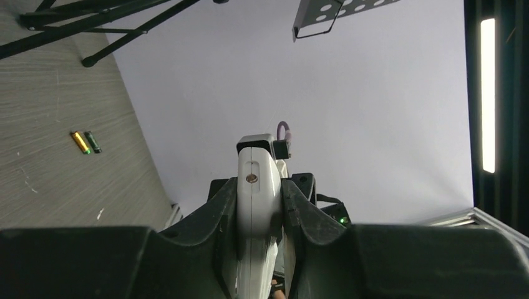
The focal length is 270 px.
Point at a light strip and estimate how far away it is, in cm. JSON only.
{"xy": [487, 24], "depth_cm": 197.5}
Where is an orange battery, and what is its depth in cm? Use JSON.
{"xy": [76, 135], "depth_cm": 44.2}
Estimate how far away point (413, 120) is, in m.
0.801
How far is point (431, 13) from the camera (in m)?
0.717
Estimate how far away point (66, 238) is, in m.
0.033
